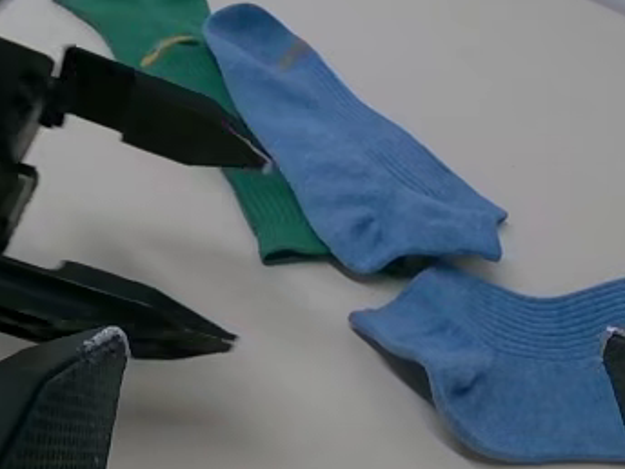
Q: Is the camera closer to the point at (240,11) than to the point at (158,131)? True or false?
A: false
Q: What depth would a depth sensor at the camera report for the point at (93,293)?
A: 0.200 m
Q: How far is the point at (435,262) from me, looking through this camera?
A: 0.331 m
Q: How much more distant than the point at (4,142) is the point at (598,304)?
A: 0.108 m
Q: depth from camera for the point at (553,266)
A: 0.347 m
